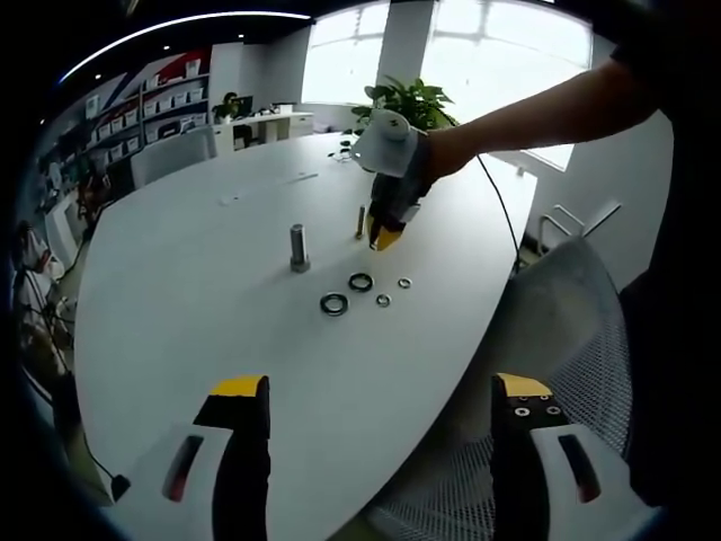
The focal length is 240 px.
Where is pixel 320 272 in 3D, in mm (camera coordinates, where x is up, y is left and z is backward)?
(6, 77, -334)

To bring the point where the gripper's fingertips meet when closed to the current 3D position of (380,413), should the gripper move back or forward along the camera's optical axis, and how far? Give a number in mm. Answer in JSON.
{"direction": "forward", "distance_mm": 83}

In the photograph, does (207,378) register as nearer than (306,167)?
Yes

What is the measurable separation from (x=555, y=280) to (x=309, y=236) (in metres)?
0.41

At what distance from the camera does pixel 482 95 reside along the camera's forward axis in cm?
172.7

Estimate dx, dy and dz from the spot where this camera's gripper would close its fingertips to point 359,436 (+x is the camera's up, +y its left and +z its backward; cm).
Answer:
(-8.5, 1.7, -6.3)

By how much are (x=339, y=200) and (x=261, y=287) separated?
305 mm

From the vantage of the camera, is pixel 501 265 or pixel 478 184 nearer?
pixel 501 265

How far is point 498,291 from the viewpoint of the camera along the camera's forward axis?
35.2 centimetres

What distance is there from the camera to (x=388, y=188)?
32.0 centimetres

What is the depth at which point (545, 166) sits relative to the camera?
1666 mm

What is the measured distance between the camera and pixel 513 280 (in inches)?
15.35

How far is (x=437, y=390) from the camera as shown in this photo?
0.22 m

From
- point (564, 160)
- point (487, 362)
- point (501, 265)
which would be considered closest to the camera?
point (487, 362)

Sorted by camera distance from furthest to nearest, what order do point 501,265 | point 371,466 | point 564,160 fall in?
point 564,160
point 501,265
point 371,466

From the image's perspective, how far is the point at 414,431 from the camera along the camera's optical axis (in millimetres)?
187

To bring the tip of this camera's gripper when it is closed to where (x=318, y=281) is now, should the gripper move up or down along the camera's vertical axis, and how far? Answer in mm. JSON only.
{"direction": "up", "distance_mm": 52}

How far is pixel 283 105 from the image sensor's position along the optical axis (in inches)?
107.52

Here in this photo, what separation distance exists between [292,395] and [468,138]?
35.0cm

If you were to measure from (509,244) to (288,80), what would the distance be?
4533mm

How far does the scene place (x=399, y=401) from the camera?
210 mm

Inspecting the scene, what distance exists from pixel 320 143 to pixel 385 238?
0.95 metres

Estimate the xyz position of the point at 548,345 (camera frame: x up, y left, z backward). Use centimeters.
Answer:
(-8.4, -20.9, -22.4)

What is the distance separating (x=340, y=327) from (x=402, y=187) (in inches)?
7.31

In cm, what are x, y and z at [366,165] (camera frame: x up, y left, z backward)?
(12.5, 0.9, -24.9)

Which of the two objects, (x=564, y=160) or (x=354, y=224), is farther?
(x=564, y=160)

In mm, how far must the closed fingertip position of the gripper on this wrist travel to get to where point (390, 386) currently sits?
119
